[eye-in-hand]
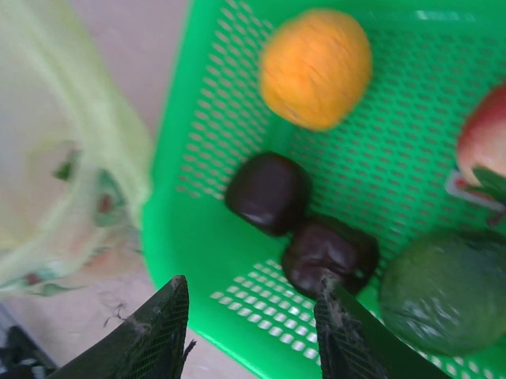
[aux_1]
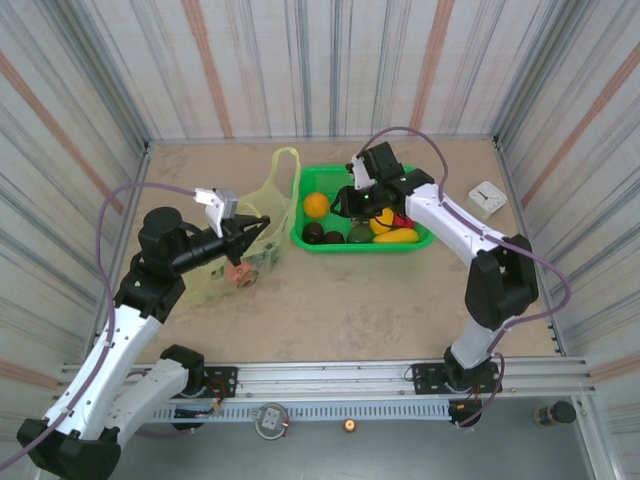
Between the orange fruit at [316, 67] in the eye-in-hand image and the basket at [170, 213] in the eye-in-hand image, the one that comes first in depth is the orange fruit.
